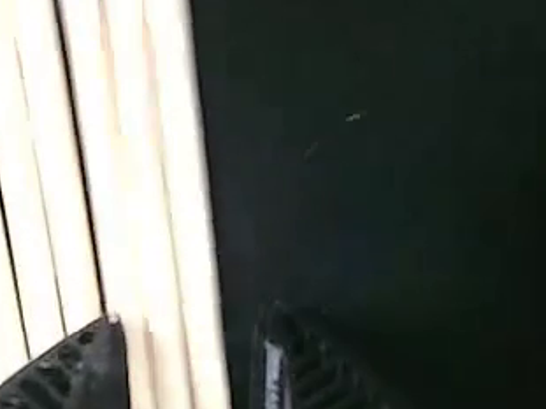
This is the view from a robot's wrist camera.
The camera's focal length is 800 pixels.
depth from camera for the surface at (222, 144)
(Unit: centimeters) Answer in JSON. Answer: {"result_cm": 12.5}
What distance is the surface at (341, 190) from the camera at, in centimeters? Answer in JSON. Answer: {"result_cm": 13.0}
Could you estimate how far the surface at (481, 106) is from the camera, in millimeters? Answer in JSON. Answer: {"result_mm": 132}
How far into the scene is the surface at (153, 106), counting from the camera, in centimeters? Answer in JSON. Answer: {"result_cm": 12.2}
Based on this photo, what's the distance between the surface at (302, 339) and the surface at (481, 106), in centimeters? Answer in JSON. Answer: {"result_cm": 4.7}
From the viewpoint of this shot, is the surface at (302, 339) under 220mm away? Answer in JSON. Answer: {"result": true}
